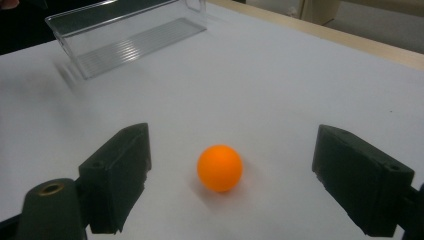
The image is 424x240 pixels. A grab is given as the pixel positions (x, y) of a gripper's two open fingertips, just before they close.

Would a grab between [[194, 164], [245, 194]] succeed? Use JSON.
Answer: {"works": true}

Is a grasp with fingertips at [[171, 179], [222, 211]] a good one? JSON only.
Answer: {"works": false, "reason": "slips"}

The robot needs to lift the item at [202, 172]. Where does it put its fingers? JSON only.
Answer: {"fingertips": [[187, 179], [253, 175]]}

